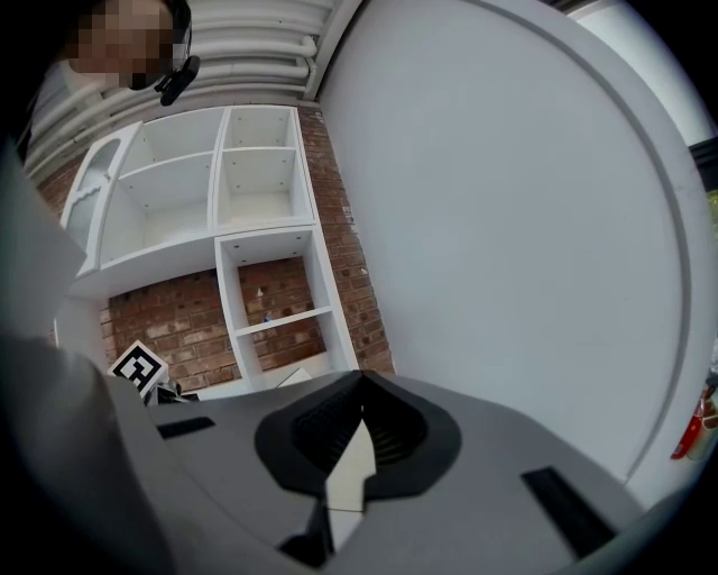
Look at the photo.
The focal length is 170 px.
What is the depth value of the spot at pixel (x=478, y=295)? 417 mm.
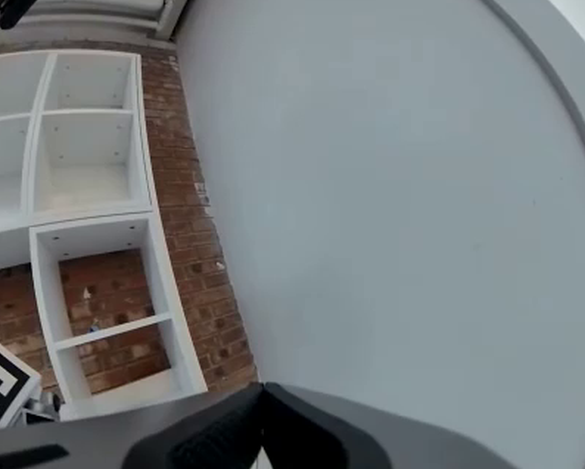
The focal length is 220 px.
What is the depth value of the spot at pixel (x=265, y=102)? 636 mm.
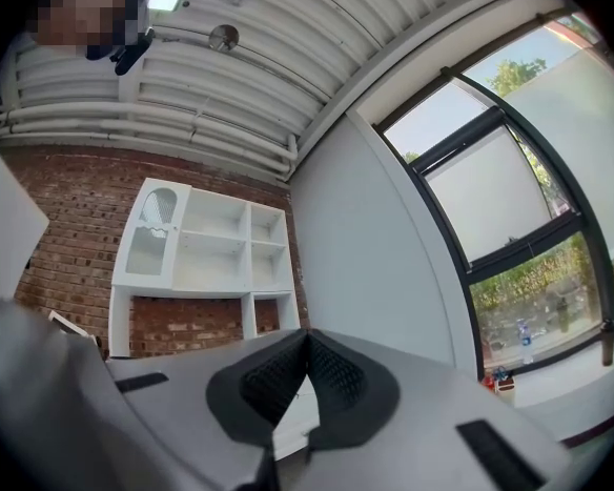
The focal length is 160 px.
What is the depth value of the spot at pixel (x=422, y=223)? 720 mm.
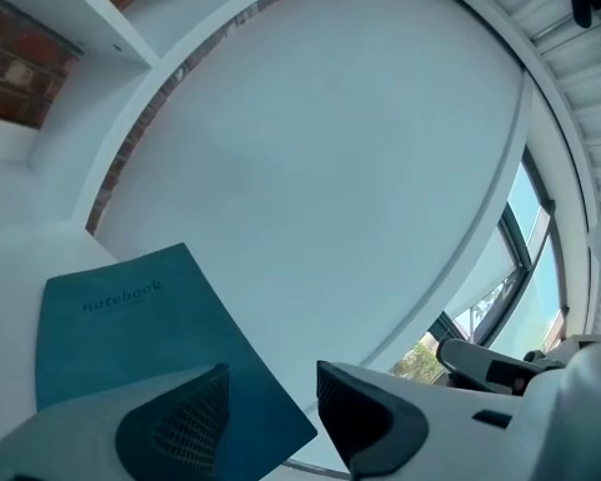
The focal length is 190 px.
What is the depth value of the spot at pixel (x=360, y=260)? 532 mm.
